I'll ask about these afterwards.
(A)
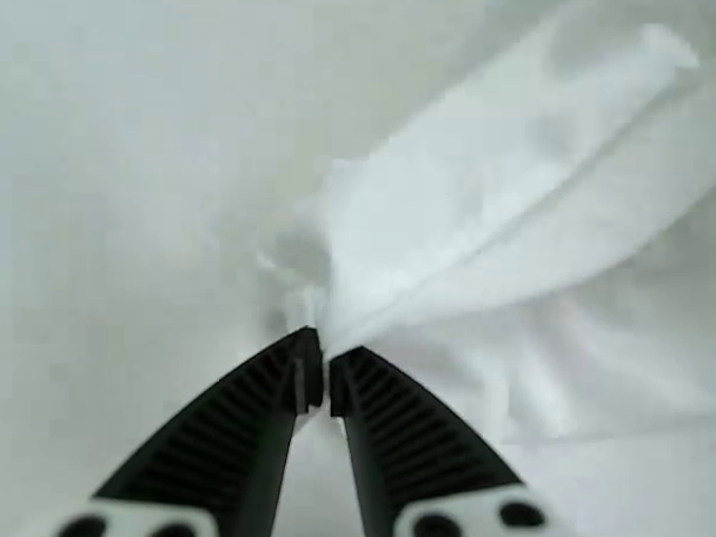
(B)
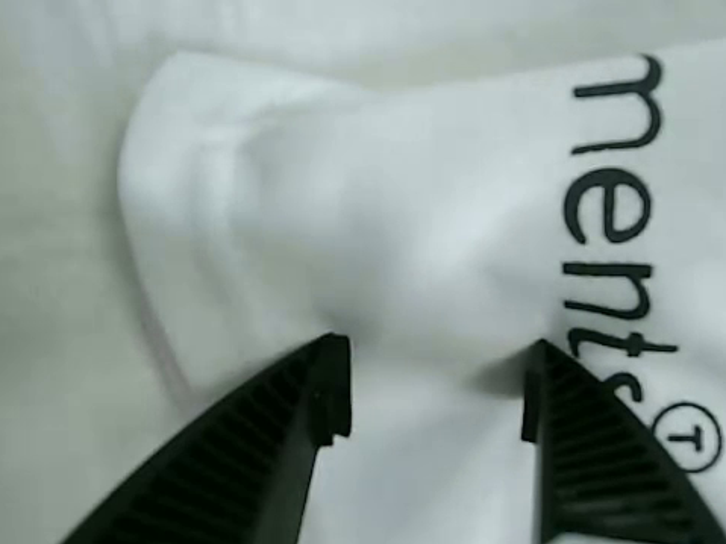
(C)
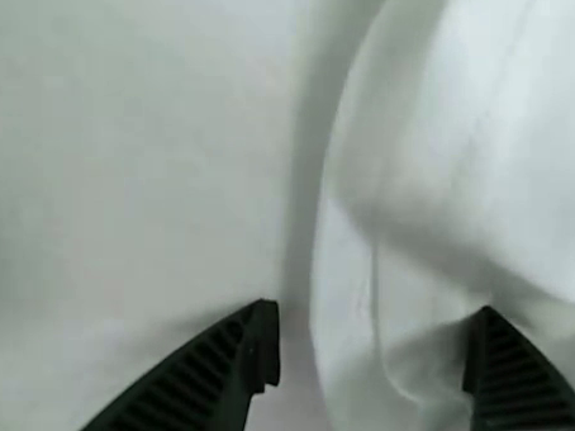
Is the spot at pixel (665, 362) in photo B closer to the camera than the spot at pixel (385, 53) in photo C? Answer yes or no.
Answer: no
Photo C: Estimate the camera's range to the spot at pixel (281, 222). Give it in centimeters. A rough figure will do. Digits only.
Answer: 12
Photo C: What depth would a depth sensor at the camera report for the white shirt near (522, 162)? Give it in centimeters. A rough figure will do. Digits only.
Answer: 11
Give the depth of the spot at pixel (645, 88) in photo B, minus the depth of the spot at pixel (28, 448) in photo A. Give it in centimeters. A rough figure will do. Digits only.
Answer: -18
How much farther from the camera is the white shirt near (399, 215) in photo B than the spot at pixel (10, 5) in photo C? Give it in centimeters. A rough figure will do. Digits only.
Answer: 2
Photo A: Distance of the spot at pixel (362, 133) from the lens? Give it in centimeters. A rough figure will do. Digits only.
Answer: 23
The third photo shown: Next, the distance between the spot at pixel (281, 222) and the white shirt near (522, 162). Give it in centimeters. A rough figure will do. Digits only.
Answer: 5
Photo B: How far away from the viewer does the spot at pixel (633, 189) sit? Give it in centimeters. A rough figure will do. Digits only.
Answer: 12
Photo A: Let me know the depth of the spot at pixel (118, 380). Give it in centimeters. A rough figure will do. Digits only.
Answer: 28
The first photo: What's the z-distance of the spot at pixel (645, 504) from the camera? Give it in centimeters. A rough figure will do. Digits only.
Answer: 22
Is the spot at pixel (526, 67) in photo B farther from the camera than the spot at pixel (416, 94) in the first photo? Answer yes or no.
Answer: no
